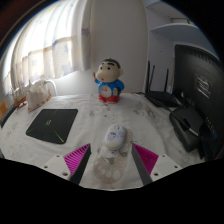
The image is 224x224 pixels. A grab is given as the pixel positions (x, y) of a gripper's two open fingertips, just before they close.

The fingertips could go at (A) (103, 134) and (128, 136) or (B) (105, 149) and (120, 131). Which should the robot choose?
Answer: A

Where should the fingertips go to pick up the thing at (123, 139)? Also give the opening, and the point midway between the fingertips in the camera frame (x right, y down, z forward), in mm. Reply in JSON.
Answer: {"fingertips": [[104, 133], [127, 139]], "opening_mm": 79, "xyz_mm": [11, 81, 278]}

